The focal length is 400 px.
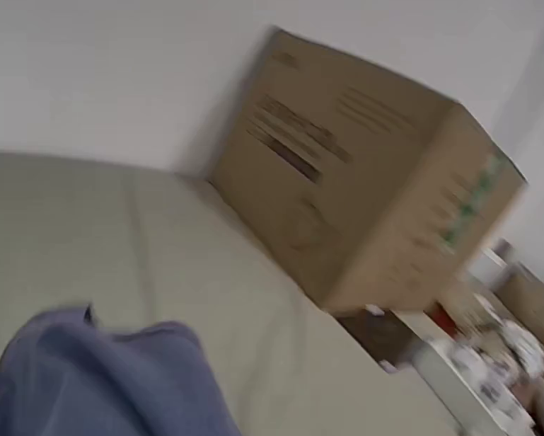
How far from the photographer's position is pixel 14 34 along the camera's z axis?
0.715 meters

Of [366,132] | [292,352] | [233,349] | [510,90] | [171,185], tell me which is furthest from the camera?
[510,90]

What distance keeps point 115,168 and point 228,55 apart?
426mm

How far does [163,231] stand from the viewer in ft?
2.580

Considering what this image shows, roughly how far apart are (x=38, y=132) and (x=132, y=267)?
1.623 ft

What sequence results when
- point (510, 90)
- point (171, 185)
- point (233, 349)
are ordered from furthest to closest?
point (510, 90)
point (171, 185)
point (233, 349)

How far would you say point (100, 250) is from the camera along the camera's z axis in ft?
2.071

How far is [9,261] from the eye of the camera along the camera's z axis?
0.499 meters

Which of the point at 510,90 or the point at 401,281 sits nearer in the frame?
the point at 401,281

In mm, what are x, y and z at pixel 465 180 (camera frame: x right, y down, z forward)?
(414, -98, 821)

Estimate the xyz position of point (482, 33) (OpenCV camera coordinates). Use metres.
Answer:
(0.913, -0.844, 1.538)

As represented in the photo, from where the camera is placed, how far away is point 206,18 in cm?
96.3

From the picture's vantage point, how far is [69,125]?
0.899 metres

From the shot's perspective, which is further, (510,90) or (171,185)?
(510,90)

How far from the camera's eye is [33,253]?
1.783 feet

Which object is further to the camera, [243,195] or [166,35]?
[243,195]

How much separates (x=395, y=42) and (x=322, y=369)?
1.182 m

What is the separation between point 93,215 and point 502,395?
35.40 inches

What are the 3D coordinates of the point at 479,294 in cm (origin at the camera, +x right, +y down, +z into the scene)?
(82.1, 25.2, 144.7)

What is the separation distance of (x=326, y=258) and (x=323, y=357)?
9.39 inches

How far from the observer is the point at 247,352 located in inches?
22.43

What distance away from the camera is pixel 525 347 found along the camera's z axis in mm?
1150

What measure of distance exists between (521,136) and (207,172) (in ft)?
6.436
